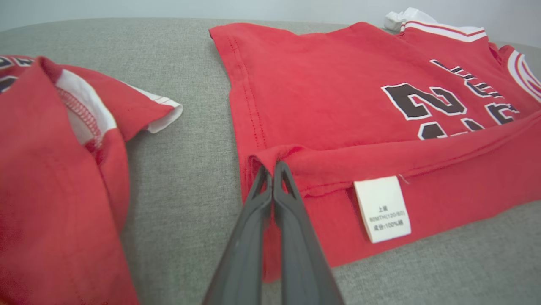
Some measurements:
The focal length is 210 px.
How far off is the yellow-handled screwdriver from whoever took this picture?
This image doesn't seem to have a yellow-handled screwdriver in it.
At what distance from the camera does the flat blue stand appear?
This image doesn't seem to have a flat blue stand in it.
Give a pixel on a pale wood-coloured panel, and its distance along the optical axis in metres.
There isn't a pale wood-coloured panel in this view.
How far does the camera sit from the white label?
0.112 metres
